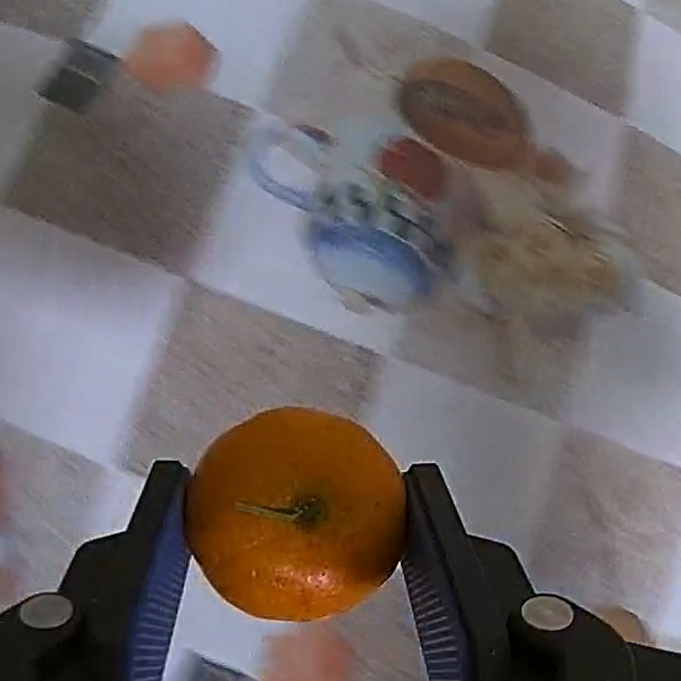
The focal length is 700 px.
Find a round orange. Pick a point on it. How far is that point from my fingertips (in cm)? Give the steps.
Where the fingertips would meet: pixel (285, 477), depth ≈ 13.1 cm
Round orange: pixel (296, 503), depth ≈ 10.2 cm
Forward = object depth − fingertip depth = 10.2 − 13.1 = -2.9 cm
Right of the fingertips ≈ 0.2 cm
Down from the fingertips ≈ -0.3 cm
Straight-line distance = √(forward² + right² + down²) = √((-2.9)² + 0.2² + (-0.3)²) = 2.9 cm
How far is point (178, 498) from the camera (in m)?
0.109
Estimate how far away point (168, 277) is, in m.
0.213
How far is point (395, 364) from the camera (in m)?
0.217
